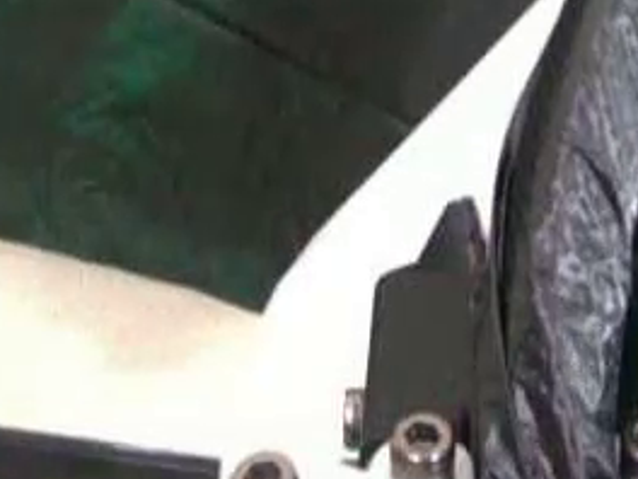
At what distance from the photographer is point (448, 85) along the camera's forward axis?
427 millimetres

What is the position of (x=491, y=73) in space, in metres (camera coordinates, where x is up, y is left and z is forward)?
(0.069, -0.097, 0.430)

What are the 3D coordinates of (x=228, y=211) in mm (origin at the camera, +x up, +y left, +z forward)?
(11, 47, 430)

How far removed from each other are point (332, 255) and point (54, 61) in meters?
0.188

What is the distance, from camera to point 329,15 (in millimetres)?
381

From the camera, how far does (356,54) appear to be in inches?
15.61

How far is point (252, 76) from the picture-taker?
0.387 metres

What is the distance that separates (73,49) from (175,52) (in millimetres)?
43

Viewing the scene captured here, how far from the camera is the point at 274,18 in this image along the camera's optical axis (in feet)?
1.223

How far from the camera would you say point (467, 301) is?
0.109 meters

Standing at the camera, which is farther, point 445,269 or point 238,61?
point 238,61

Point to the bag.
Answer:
[554,276]

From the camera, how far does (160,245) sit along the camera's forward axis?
429 mm

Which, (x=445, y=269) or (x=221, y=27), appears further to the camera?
(x=221, y=27)

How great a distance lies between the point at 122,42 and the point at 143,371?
18.6 cm

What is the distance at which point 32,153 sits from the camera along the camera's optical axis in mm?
377

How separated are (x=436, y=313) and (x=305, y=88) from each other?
0.976 feet

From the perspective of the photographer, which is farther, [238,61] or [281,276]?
[281,276]
